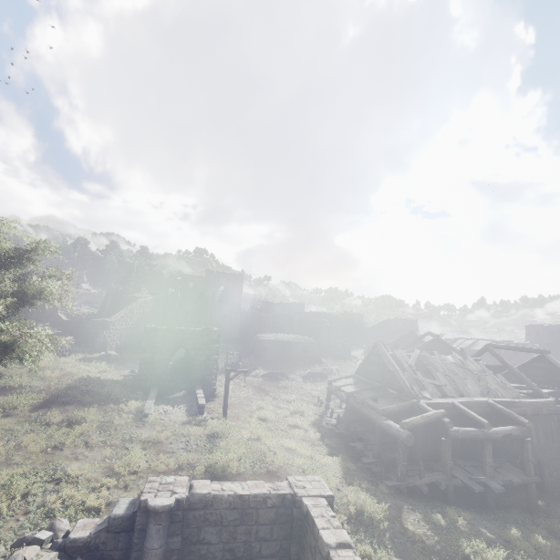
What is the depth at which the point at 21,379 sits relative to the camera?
18.8 meters

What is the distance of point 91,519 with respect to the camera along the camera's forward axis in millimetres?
8716

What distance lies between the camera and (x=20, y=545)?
26.5ft

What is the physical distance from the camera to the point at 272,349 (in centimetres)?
3849

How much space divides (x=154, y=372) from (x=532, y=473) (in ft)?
78.9

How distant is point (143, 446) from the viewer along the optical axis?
14.1m

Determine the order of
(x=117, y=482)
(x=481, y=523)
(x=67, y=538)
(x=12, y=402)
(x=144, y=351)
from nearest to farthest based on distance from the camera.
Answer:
(x=67, y=538)
(x=117, y=482)
(x=481, y=523)
(x=12, y=402)
(x=144, y=351)

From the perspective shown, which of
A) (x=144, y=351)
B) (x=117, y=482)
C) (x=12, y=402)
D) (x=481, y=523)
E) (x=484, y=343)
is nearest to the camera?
(x=117, y=482)

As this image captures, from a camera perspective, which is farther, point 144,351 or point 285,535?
point 144,351

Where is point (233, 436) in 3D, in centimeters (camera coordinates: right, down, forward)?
(-262, 870, 1595)

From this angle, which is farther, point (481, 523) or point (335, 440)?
point (335, 440)

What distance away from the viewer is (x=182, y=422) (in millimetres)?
16621

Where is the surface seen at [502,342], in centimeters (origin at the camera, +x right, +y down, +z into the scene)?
(3449, 989, 4572)

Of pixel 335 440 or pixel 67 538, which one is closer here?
pixel 67 538

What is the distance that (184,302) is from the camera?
43.6 metres

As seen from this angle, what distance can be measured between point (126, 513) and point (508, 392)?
72.9 ft

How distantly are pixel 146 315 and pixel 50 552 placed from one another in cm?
3316

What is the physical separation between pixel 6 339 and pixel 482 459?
859 inches

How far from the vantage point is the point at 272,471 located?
1356 cm

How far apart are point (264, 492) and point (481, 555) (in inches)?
321

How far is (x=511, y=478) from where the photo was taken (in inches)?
582

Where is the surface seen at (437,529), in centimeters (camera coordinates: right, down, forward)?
(621, 993, 1154)

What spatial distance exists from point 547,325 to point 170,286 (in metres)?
74.0
